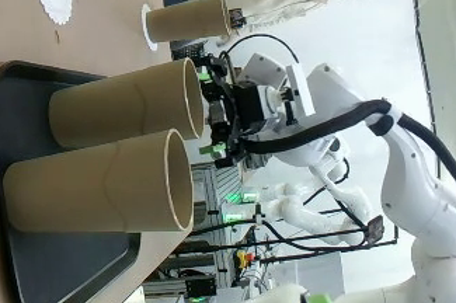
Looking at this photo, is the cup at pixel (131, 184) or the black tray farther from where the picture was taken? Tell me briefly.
The black tray, it's more distant.
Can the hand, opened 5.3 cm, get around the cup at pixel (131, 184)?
nope
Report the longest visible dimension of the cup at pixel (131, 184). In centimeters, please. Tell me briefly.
Around 16.4 cm, longest side.
